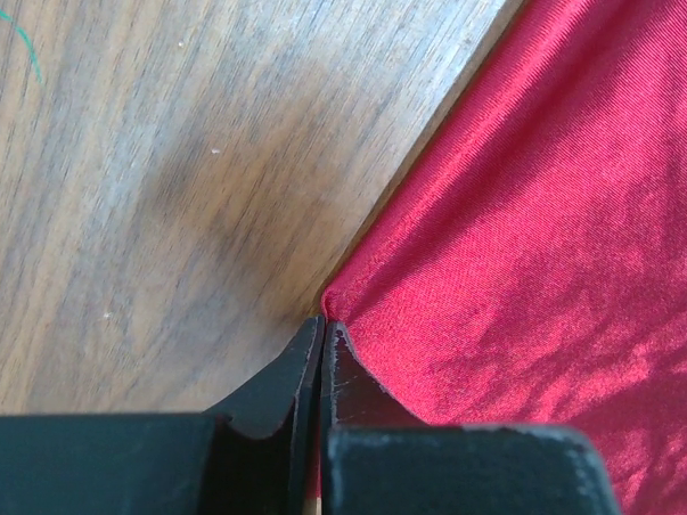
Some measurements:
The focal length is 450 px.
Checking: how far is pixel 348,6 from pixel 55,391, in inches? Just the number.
6
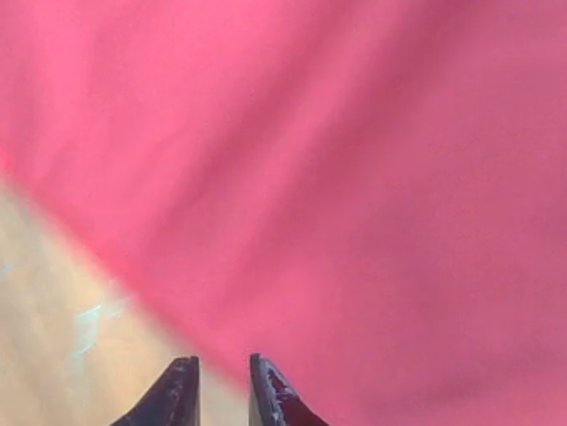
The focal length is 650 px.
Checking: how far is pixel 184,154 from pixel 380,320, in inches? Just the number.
3
